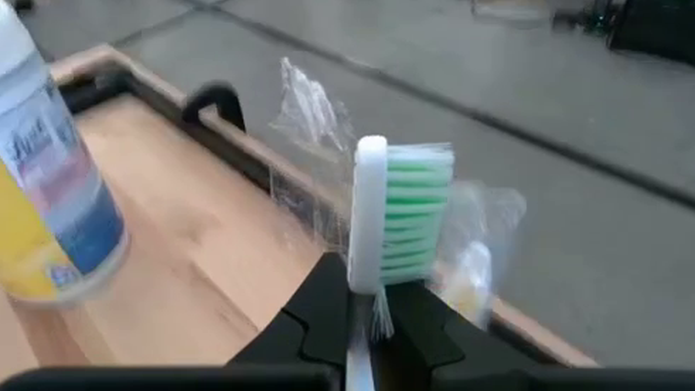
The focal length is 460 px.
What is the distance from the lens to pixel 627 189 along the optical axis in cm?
167.7

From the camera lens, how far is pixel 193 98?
1.679 feet

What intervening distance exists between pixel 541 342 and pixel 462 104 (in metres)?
1.92

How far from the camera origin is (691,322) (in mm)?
1292

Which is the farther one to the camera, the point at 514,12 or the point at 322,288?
the point at 514,12

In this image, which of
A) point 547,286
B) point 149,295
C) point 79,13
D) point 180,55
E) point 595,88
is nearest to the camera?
point 149,295

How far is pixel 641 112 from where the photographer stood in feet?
6.60

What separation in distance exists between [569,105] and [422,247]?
7.315ft

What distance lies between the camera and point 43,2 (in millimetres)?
3436

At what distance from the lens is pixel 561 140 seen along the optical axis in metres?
1.89

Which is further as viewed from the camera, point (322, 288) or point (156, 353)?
point (156, 353)

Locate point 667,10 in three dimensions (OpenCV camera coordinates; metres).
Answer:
(1.475, -0.855, 2.238)

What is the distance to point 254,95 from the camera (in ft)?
7.37

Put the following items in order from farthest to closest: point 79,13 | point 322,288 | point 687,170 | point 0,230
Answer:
1. point 79,13
2. point 687,170
3. point 0,230
4. point 322,288

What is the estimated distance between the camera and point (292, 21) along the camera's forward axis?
288.8 cm

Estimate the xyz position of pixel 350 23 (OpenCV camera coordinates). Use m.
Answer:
(0.012, -1.051, 2.820)

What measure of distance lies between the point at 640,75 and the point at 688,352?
145.5 centimetres

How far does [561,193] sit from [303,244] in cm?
149.9

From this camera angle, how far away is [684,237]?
1508 mm

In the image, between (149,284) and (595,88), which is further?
(595,88)

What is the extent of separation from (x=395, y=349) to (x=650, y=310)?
1.52 m

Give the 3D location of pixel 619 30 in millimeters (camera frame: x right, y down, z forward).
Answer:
(1358, -828, 2409)

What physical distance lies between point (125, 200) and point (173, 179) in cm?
5.1
